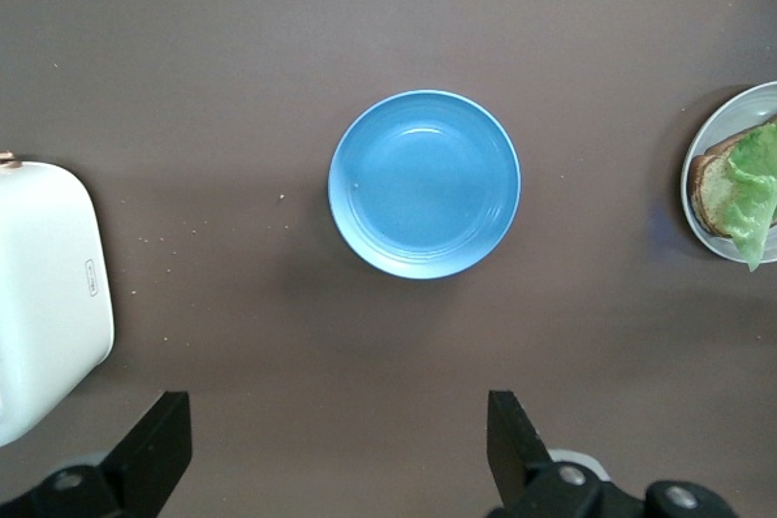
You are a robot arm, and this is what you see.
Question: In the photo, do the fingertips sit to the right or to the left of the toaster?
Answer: Right.

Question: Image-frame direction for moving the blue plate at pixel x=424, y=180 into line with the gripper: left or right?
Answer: Left.

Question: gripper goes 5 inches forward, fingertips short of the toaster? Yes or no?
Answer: Yes.

